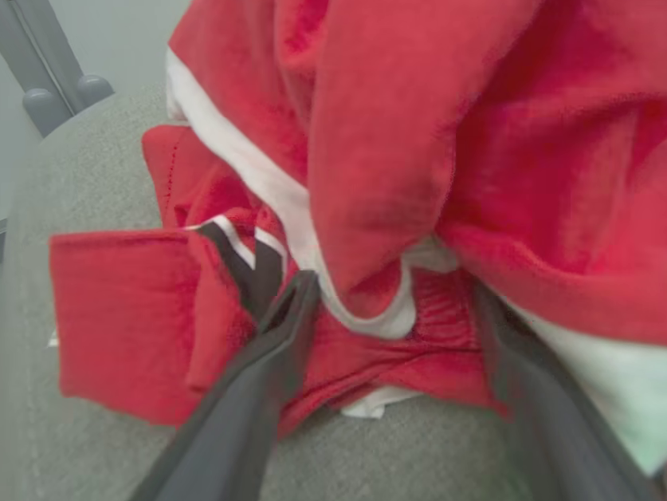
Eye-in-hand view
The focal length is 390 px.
closer to viewer the clothing near <506, 156> vs the grey seat near <386, 459>:
the clothing
the spot at pixel <149, 252>/the spot at pixel <581, 327> closer to camera:
the spot at pixel <581, 327>
nearest to cam (the spot at pixel <264, 53>|the spot at pixel <248, 475>):
the spot at pixel <248, 475>
the spot at pixel <549, 87> range from camera:
0.062 m
more remote of the spot at pixel <546, 394> and the spot at pixel <311, 407>:
the spot at pixel <311, 407>
